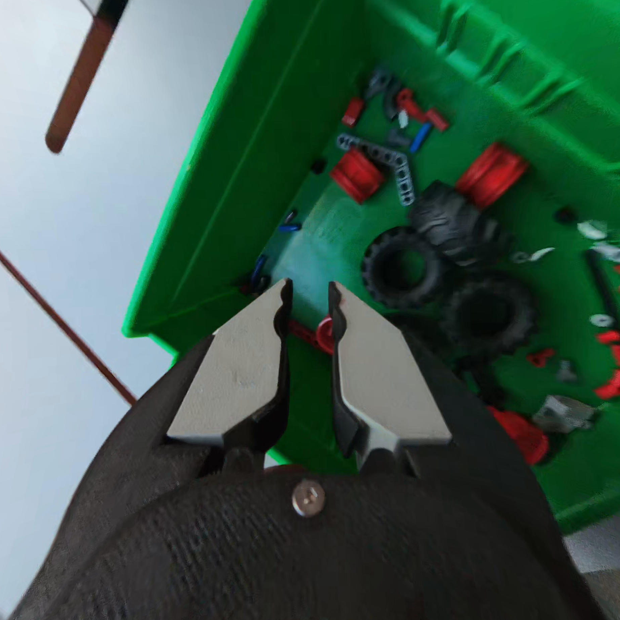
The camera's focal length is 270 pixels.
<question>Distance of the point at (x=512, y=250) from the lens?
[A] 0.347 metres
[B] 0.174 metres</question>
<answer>B</answer>
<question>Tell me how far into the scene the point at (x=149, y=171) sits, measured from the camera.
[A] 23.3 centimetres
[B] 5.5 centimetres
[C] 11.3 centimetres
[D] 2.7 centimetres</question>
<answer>A</answer>
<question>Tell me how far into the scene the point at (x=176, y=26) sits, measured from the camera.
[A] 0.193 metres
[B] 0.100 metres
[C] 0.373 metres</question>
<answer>A</answer>
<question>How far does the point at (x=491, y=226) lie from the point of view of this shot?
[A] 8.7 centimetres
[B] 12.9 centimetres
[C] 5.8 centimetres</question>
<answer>B</answer>
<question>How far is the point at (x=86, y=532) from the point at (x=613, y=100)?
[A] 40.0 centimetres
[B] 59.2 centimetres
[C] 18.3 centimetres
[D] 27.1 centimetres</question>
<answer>C</answer>
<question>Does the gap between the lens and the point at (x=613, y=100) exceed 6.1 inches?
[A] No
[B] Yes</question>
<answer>A</answer>
